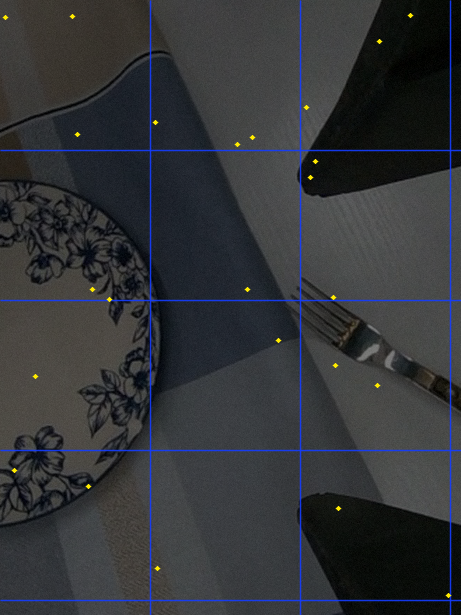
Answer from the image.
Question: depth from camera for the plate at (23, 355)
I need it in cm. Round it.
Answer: 35

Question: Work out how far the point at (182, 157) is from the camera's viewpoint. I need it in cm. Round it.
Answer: 36

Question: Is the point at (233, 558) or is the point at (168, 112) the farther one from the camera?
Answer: point at (168, 112)

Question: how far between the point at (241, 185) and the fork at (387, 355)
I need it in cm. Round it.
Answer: 15

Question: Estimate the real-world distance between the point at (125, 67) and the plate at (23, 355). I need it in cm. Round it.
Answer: 21

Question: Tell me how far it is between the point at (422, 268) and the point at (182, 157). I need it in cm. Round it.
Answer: 17

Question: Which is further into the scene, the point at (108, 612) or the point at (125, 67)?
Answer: point at (125, 67)

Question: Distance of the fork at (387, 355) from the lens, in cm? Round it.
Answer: 33

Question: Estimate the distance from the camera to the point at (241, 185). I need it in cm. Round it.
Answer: 37

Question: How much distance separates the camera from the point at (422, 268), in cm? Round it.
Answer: 34

